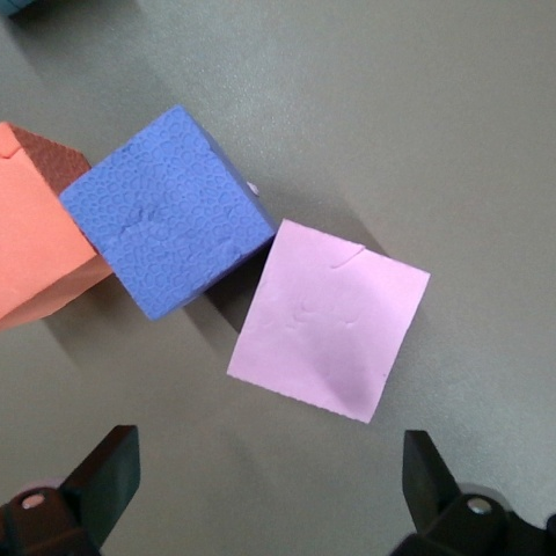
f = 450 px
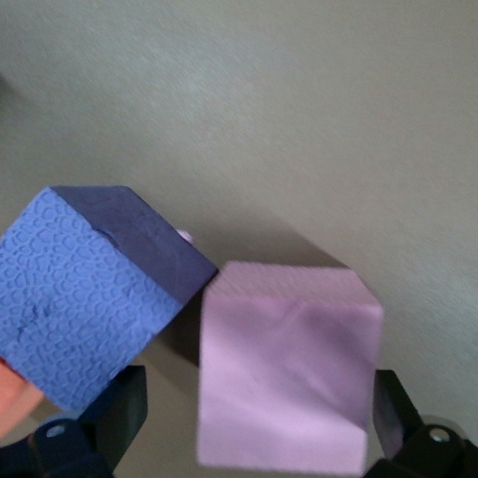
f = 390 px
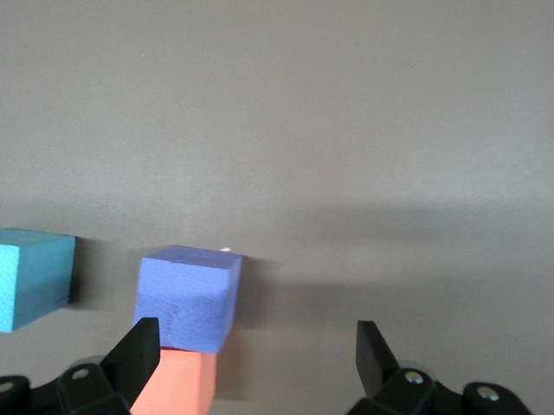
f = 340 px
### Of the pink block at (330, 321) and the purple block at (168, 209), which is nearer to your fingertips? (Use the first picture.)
the pink block

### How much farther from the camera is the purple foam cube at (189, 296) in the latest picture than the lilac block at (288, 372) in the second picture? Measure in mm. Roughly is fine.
90 mm

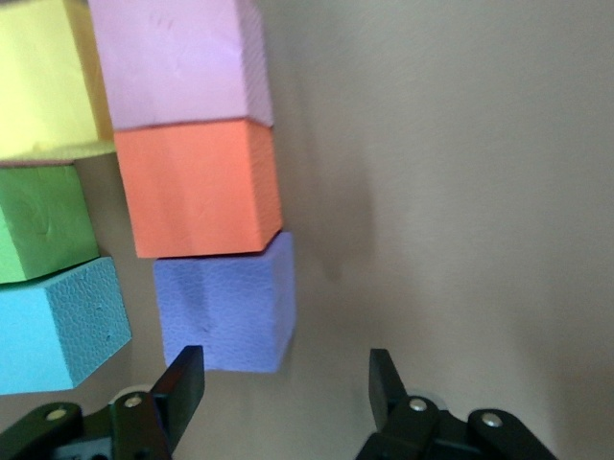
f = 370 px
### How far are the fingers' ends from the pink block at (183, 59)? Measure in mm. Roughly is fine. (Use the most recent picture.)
about 143 mm

